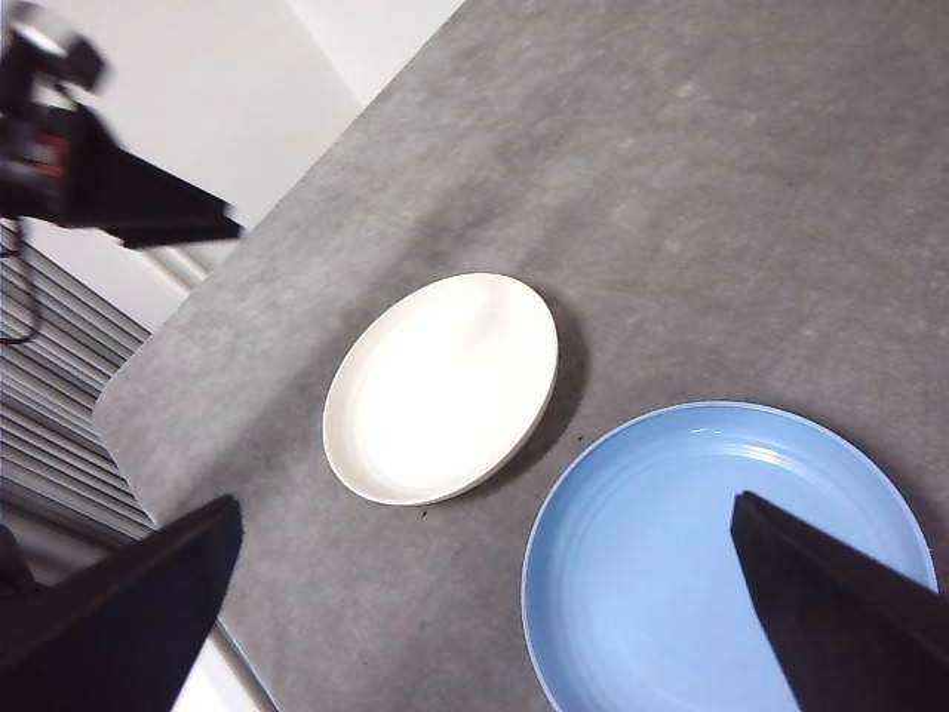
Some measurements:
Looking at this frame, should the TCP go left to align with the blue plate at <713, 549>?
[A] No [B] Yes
[A]
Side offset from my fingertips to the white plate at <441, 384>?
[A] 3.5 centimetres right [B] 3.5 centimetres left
[B]
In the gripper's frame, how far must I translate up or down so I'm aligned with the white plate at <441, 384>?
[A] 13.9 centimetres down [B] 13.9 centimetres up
[A]
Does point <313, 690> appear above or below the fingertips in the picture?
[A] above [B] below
[B]
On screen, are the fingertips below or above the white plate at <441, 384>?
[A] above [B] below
[B]
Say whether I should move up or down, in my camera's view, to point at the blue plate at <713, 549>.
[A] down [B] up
[A]
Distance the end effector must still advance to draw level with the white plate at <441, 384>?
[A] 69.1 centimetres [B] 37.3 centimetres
[B]
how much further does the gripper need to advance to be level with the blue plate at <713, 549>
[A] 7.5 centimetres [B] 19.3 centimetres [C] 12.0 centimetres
[B]
